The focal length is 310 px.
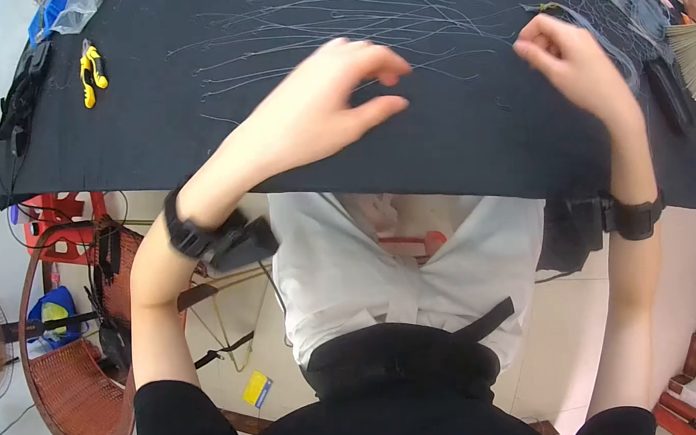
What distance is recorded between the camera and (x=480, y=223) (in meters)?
0.48

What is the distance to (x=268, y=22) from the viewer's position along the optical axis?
0.31 meters

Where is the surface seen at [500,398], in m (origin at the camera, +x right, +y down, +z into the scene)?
(0.531, 0.663, 0.890)

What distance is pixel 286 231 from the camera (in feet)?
1.64

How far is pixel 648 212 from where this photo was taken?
0.17 m

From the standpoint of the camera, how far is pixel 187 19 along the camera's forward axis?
0.33 m

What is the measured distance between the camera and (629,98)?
15.9cm

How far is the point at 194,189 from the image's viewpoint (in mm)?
196

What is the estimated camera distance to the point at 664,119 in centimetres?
22.7

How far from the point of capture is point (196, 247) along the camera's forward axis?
0.21 m

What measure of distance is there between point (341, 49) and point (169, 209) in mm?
166

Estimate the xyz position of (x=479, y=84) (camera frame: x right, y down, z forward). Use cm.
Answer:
(13.0, -13.6, 27.5)

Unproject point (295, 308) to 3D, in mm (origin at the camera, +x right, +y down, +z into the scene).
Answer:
(-84, 142, 468)
